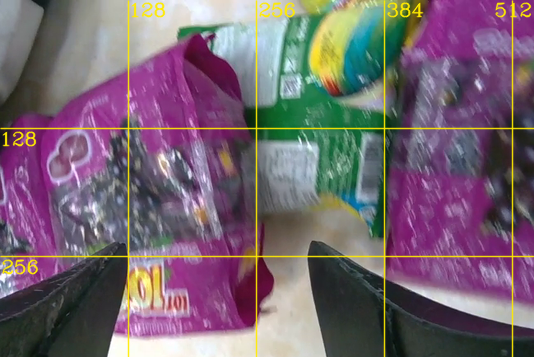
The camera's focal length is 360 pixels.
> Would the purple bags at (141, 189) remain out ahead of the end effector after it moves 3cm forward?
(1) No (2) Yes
(2)
